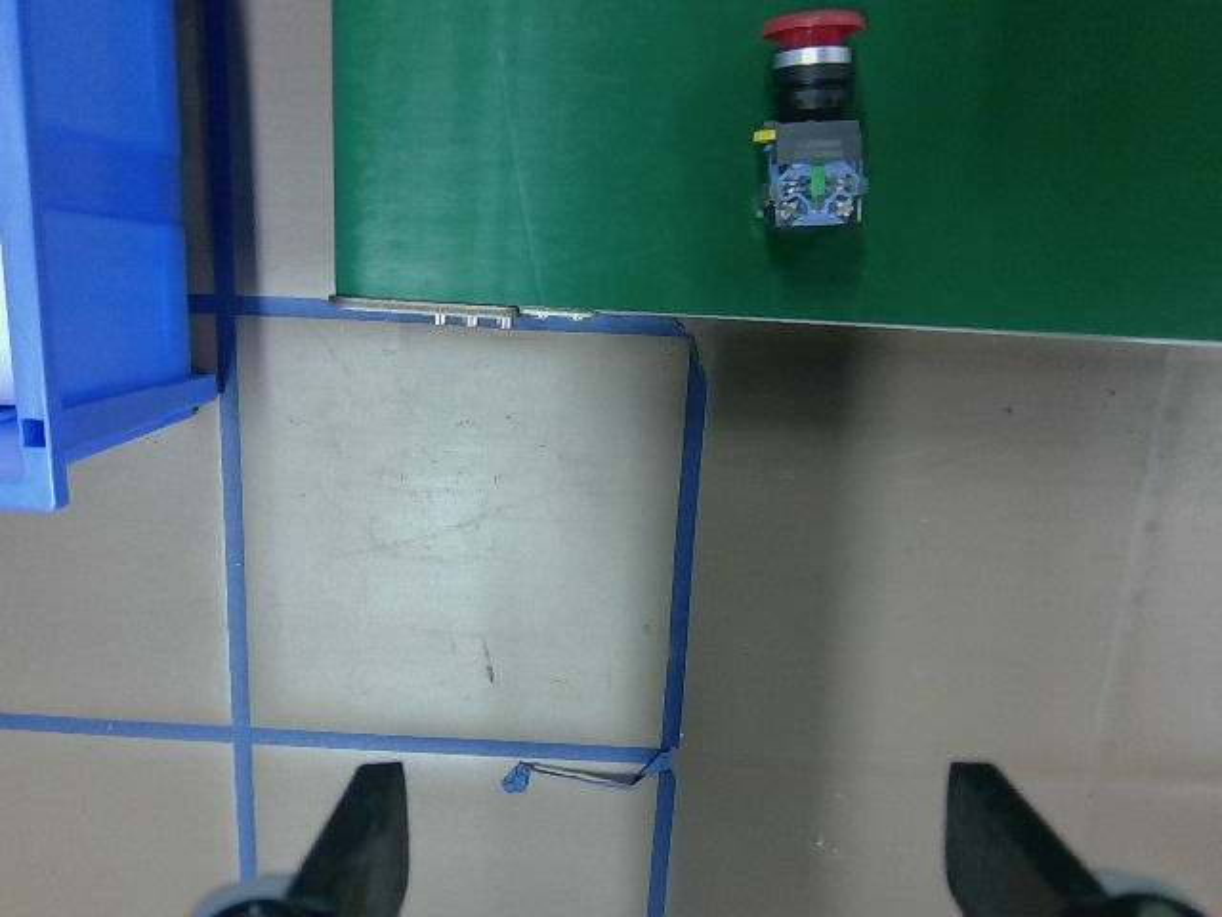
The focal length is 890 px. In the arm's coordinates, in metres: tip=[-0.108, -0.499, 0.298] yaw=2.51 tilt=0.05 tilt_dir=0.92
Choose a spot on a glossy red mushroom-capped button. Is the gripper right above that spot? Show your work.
Glossy red mushroom-capped button: pixel (783, 33)
Going straight down, the gripper lands at: (644, 475)
Error right in the image ≈ 0.053 m
Error up in the image ≈ 0.185 m
Image right, in the arm's axes = (cos(yaw), sin(yaw)) = (cos(2.51), sin(2.51)) = (-0.807, 0.590)
Image up, in the arm's axes = (-sin(yaw), cos(yaw)) = (-0.590, -0.807)
Move = error right · image right + error up · image up = 0.053 · (-0.807, 0.590) + 0.185 · (-0.590, -0.807) = (-0.152, -0.118) m
Target = tip + move = (-0.108, -0.499) + (-0.152, -0.118) = (-0.260, -0.617) m
Distance to move = √((-0.152)² + (-0.118)²) = 0.192 m
Lined up (within 0.02 m)? 0.192 ≥ 0.02, so no
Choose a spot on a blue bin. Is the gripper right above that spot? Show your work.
Blue bin: pixel (96, 344)
Going straight down, the gripper lands at: (644, 475)
Error right in the image ≈ -0.224 m
Error up in the image ≈ 0.075 m
Image right, in the arm's axes = (cos(yaw), sin(yaw)) = (cos(2.51), sin(2.51)) = (-0.807, 0.590)
Image up, in the arm's axes = (-sin(yaw), cos(yaw)) = (-0.590, -0.807)
Move = error right · image right + error up · image up = -0.224 · (-0.807, 0.590) + 0.075 · (-0.590, -0.807) = (0.137, -0.193) m
Target = tip + move = (-0.108, -0.499) + (0.137, -0.193) = (0.029, -0.692) m
Distance to move = √(0.137² + (-0.193)²) = 0.237 m
Lined up (within 0.02 m)? 0.237 ≥ 0.02, so no
